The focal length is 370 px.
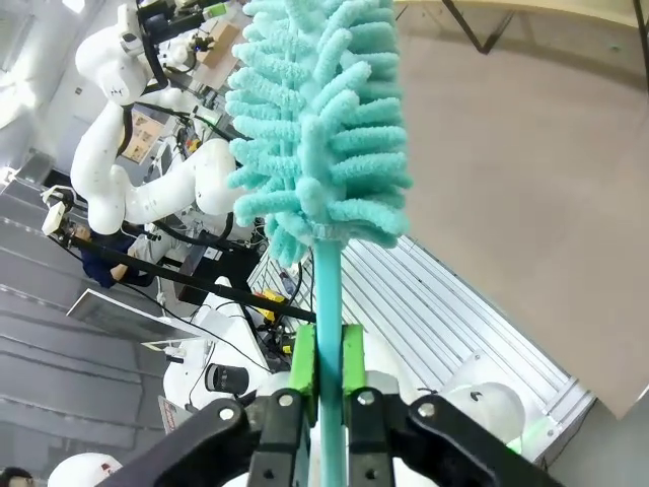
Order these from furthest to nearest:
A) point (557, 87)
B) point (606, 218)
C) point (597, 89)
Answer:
point (557, 87), point (597, 89), point (606, 218)

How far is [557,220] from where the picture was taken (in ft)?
1.58

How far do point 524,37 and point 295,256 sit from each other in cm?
77.6

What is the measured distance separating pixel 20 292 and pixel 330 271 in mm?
4154

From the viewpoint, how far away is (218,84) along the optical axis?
2.08m

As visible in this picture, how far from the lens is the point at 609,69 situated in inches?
17.60

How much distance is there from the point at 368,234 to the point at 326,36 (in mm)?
76

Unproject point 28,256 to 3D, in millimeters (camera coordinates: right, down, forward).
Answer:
(-3372, 60, 3221)

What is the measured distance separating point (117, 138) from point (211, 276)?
165.4cm

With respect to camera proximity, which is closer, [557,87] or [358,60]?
[358,60]

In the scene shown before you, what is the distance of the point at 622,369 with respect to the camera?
34.8 centimetres

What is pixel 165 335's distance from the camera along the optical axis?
3.249 feet

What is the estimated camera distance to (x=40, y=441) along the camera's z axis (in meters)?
2.06

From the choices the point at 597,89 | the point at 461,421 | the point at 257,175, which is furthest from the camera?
the point at 597,89

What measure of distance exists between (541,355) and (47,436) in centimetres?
340.6

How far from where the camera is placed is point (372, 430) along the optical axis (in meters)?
0.09

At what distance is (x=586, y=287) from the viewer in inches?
16.57

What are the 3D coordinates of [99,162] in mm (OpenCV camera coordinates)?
(-559, -219, 777)

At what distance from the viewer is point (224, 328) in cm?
111.4

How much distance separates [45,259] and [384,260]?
424.5 centimetres

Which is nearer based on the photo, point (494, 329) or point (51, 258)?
point (494, 329)

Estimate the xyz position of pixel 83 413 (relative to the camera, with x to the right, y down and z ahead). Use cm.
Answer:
(-215.0, 145.1, 255.0)

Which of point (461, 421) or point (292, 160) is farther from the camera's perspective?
point (292, 160)
